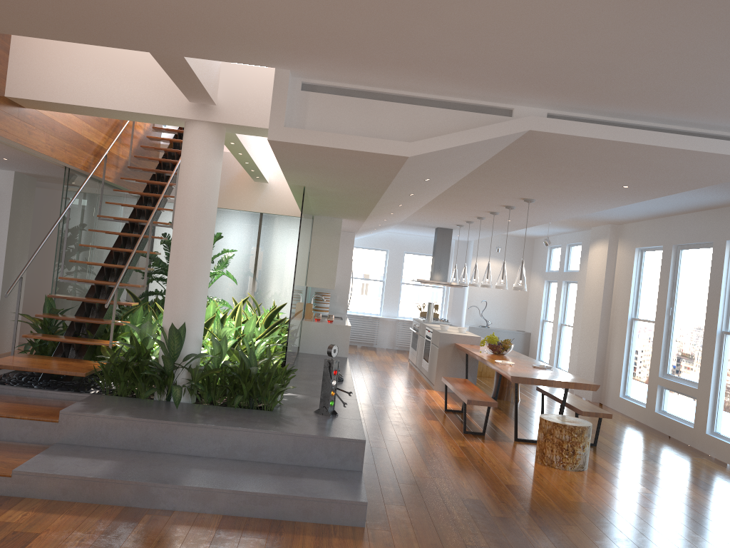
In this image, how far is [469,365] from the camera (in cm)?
905

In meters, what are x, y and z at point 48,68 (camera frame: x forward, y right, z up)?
(4.88, -2.44, 1.58)

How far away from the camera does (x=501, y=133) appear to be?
155 inches

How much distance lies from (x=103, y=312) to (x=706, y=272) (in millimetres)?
6597

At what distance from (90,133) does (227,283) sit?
10.7 ft

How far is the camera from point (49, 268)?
928 centimetres

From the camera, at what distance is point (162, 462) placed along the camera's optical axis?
162 inches

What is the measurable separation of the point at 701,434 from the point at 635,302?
7.92ft

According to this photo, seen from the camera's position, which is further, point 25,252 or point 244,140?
point 25,252

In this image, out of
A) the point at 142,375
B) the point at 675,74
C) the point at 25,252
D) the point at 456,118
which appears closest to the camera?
the point at 675,74

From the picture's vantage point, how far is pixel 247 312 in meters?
8.01

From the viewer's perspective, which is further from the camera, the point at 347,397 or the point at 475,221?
the point at 475,221

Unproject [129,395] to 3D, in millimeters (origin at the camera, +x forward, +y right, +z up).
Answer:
(5072, -1890, -975)

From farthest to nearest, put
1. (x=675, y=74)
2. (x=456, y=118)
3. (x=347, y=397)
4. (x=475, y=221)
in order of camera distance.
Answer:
(x=475, y=221), (x=347, y=397), (x=456, y=118), (x=675, y=74)

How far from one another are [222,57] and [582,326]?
808 cm

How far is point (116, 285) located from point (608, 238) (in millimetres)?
7242

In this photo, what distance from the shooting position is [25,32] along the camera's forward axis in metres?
3.71

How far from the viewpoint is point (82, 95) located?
4894 millimetres

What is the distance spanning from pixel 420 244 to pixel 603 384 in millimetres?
5503

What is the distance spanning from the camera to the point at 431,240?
13927mm

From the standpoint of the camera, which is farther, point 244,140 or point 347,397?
point 244,140

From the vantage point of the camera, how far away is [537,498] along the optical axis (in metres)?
4.71

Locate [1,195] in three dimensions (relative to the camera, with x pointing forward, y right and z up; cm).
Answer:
(800, -460, 100)
